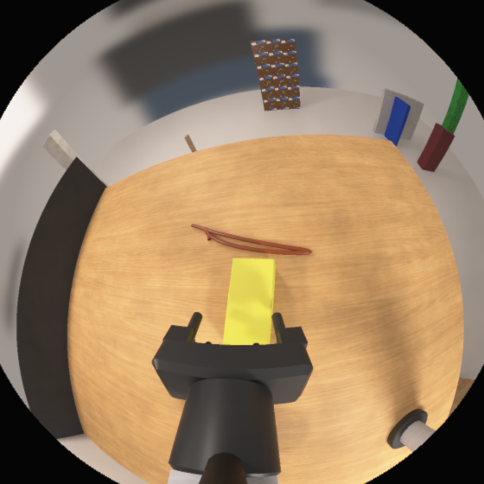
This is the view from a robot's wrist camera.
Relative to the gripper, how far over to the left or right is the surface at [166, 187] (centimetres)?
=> Estimate: 19 cm to the left.
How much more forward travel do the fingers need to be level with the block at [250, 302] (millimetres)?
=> Estimated 26 mm.
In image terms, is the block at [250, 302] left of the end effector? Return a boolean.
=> false
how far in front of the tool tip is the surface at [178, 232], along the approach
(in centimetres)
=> 16 cm.
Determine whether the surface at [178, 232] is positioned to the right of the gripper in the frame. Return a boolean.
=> false
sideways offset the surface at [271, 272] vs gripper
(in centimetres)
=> Maybe 4 cm to the right.
